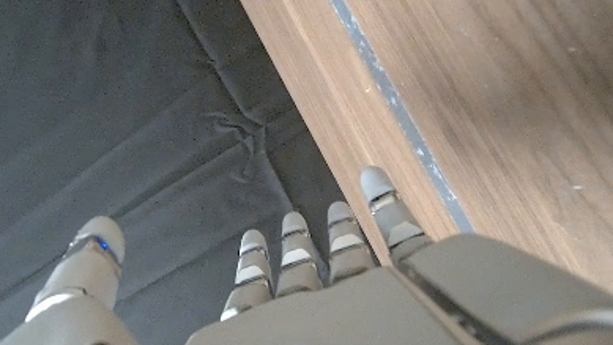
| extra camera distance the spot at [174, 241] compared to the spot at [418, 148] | 8.2 inches |
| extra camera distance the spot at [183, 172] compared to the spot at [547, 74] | 13.2 inches |
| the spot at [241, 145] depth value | 19.7 inches |
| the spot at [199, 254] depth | 18.5 inches |
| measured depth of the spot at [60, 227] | 18.2 inches |
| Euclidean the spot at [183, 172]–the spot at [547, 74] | 16.9 inches |
